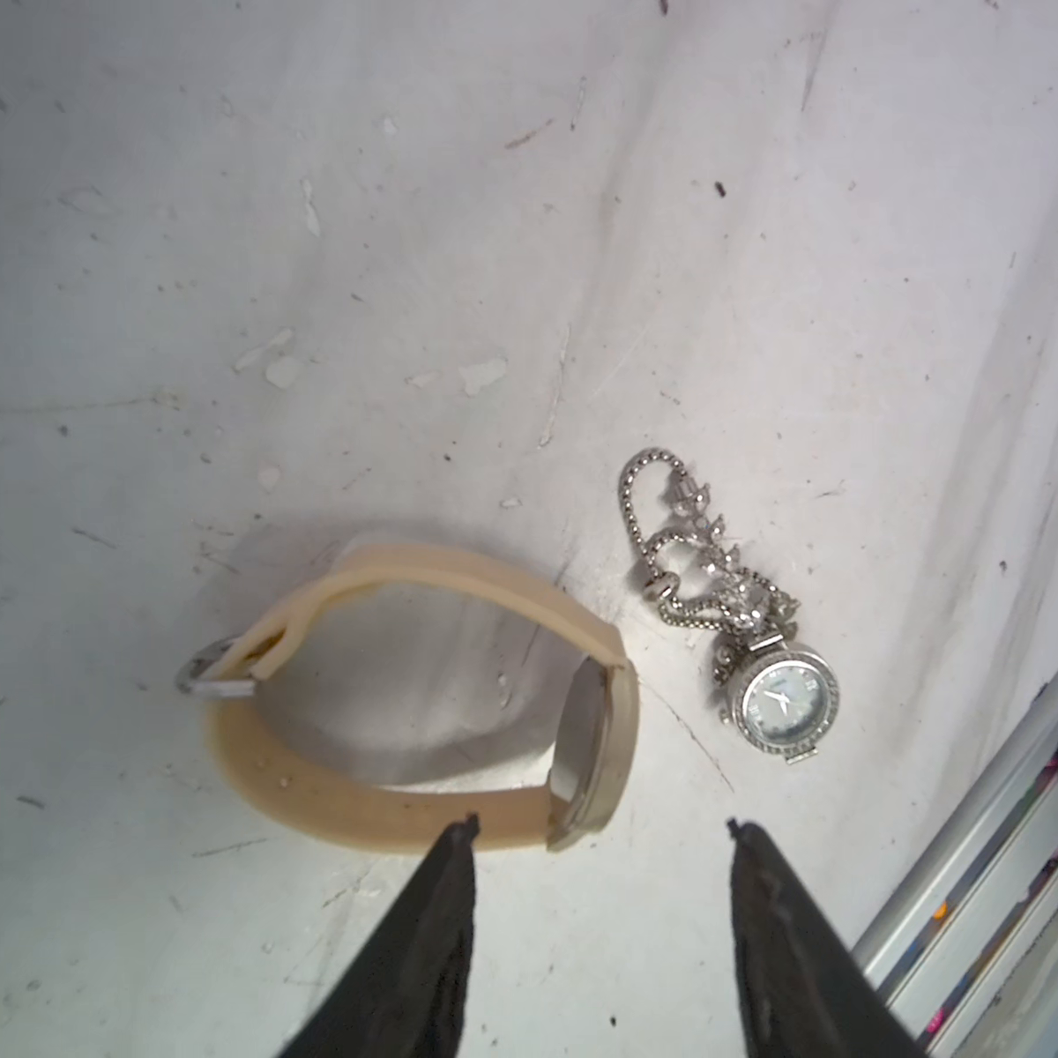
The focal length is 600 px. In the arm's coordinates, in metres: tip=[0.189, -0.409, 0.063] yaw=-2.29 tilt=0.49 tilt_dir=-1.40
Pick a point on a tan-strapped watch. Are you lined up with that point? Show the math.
Tan-strapped watch: at (346, 792)
Spot straight below the gripper: (564, 766)
Error right in the image ≈ -0.043 m
Error up in the image ≈ -0.002 m
Image right, in the arm's axes = (cos(yaw), sin(yaw)) = (cos(-2.29), sin(-2.29)) = (-0.659, -0.752)
Image up, in the arm's axes = (-sin(yaw), cos(yaw)) = (0.752, -0.659)
Move = error right · image right + error up · image up = -0.043 · (-0.659, -0.752) + (-0.002) · (0.752, -0.659) = (0.027, 0.034) m
Goal = tip + move = (0.189, -0.409) + (0.027, 0.034) = (0.216, -0.375) m
Distance to move = √(0.027² + 0.034²) = 0.043 m
Lined up (within 0.02 m)? 0.043 ≥ 0.02, so no
